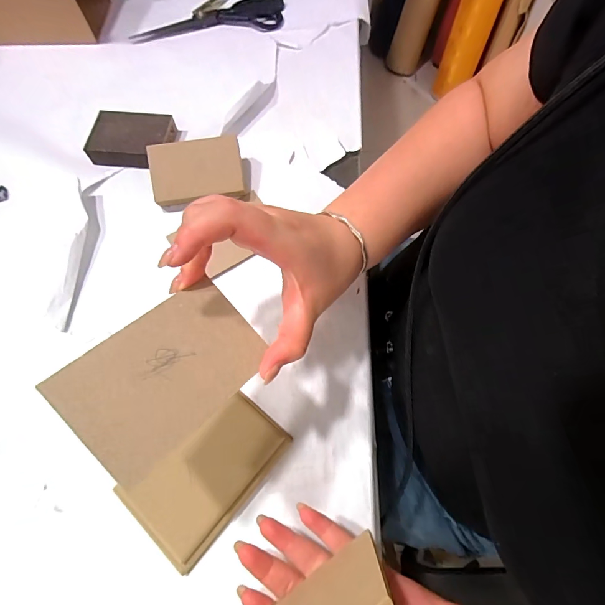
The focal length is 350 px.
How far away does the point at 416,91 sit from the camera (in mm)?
1558

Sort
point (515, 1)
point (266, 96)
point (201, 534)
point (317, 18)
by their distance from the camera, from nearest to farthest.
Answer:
point (201, 534) → point (266, 96) → point (317, 18) → point (515, 1)

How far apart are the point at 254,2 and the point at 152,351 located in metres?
0.625

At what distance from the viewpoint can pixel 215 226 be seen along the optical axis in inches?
7.75

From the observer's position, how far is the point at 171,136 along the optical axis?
0.457 m

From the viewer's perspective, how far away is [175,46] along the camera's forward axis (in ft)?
1.779

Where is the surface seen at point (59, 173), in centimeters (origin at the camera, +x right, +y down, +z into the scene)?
(-31.4, -16.7, 44.8)

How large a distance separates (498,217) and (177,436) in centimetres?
22.9

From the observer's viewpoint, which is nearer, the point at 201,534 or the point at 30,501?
the point at 201,534

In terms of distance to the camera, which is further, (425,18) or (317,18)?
(425,18)

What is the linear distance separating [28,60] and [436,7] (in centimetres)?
162.8

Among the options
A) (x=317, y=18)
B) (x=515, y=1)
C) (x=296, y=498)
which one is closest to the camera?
(x=296, y=498)

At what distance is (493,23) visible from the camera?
4.218 feet

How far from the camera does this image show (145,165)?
0.439 metres

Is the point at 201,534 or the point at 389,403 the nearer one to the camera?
the point at 201,534

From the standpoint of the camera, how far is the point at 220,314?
23.8 centimetres

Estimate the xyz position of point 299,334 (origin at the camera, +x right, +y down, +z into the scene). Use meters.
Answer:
(-0.002, 0.022, 0.235)

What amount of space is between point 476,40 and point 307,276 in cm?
158.6

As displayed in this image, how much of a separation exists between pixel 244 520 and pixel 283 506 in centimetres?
3.5

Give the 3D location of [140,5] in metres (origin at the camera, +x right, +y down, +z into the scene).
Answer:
(-0.268, -0.492, 0.574)

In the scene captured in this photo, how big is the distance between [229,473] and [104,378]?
0.486 feet

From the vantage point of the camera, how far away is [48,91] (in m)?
0.512

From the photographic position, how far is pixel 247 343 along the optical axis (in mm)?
238
